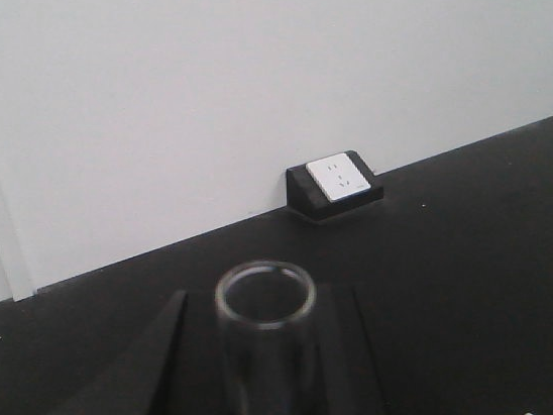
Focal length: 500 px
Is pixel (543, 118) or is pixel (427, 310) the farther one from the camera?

Pixel (543, 118)

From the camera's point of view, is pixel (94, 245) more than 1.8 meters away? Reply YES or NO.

NO

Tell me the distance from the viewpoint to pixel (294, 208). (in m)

0.863 meters

